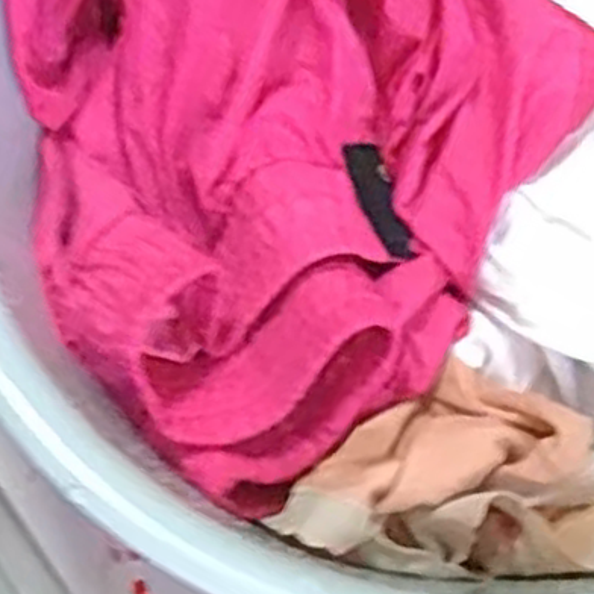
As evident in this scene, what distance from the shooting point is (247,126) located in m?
0.39

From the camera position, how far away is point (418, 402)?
38.4 centimetres

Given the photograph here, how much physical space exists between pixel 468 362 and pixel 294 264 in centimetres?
7.9

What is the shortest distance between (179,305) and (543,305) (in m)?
0.14

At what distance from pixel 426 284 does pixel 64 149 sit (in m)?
0.15

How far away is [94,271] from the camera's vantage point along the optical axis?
0.37 meters

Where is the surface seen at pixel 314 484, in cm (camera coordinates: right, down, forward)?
(0.6, 6.4, 35.0)

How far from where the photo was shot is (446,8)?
37.8cm

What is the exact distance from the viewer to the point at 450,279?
0.38 meters

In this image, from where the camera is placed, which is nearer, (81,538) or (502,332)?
(502,332)

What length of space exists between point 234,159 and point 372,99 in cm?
6.1

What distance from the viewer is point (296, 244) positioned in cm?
36.5

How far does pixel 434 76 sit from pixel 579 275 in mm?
92

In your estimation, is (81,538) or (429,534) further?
(81,538)

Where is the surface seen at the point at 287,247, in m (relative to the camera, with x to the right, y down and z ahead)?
(-0.003, -0.017, 0.366)

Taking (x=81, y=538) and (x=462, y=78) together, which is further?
(x=81, y=538)

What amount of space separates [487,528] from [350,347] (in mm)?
80

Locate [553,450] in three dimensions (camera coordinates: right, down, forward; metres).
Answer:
(0.088, 0.053, 0.348)

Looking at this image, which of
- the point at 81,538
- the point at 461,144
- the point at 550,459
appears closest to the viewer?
the point at 550,459

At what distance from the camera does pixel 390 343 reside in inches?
14.11

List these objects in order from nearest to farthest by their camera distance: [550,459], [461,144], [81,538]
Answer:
[550,459] < [461,144] < [81,538]

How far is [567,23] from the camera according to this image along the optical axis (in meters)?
0.37

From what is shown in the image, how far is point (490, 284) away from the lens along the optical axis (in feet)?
1.25
